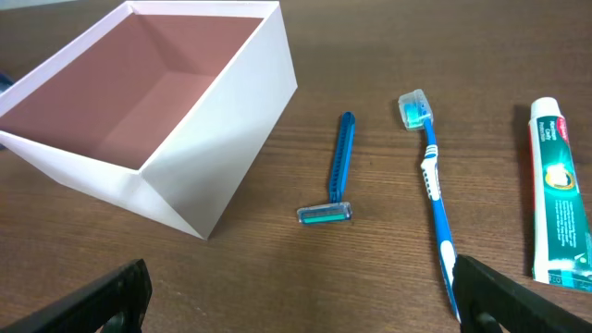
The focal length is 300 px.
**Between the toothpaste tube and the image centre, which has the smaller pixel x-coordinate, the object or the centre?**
the centre

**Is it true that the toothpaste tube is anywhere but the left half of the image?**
yes

